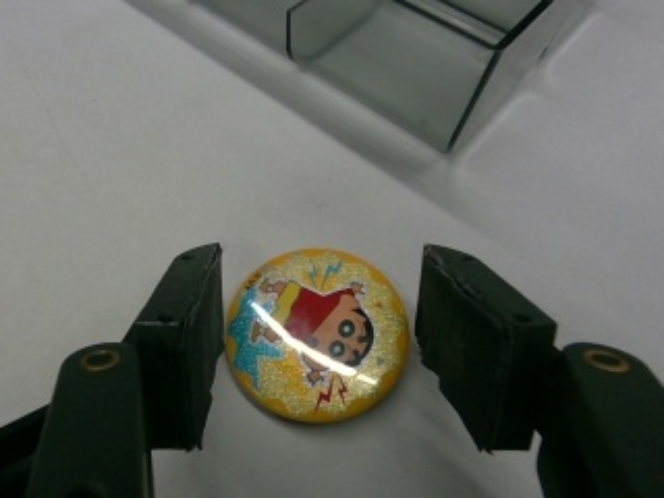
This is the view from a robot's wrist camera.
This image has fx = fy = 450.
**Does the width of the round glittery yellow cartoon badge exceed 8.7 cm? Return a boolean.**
false

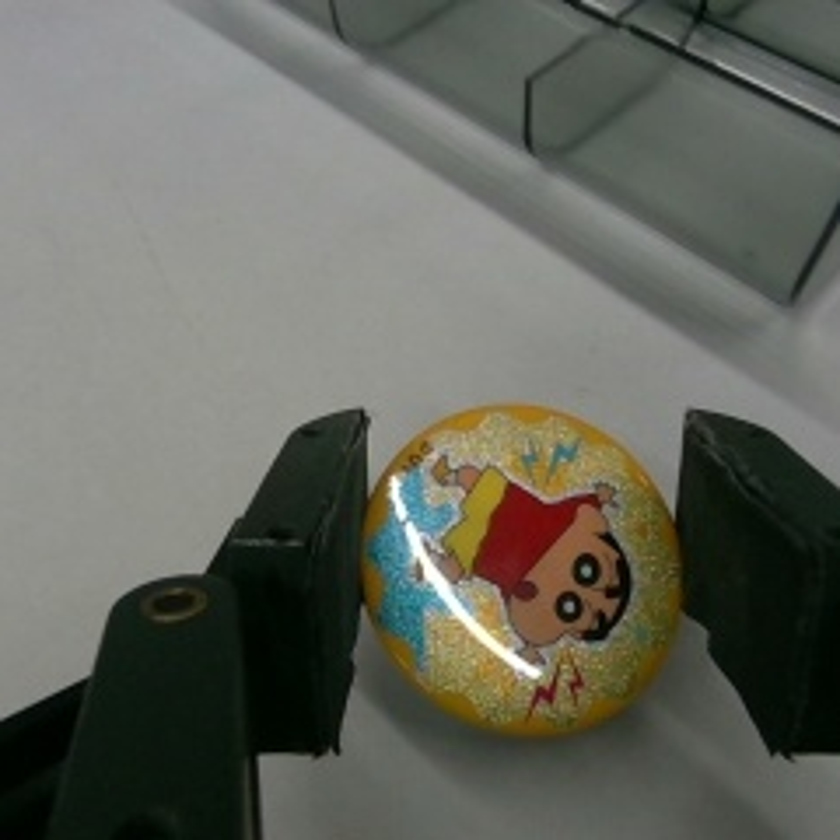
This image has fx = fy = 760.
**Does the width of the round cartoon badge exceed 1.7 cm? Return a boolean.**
true

